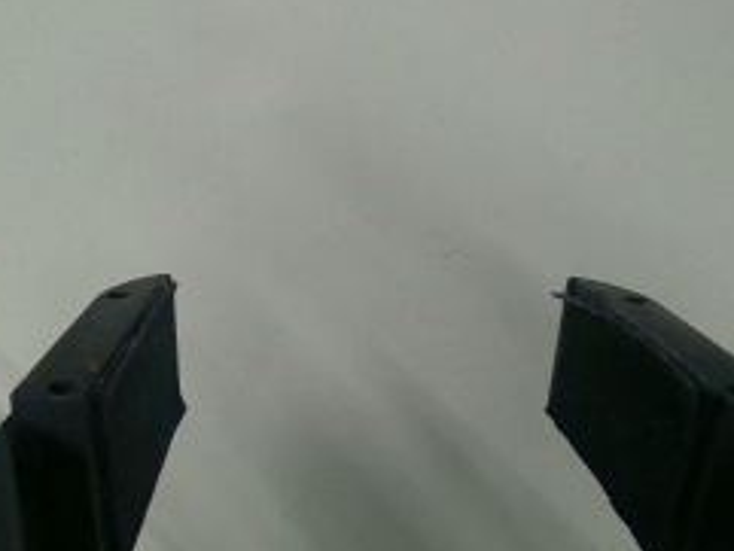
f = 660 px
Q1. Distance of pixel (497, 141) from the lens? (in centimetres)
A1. Approximately 17 cm

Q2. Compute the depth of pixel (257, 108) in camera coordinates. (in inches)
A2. Approximately 7 in

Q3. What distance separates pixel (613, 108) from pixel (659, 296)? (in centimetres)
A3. Approximately 5 cm

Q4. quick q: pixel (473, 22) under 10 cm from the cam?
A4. No

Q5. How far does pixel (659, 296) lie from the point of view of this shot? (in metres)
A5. Approximately 0.15 m

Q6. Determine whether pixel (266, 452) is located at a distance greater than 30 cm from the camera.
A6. No

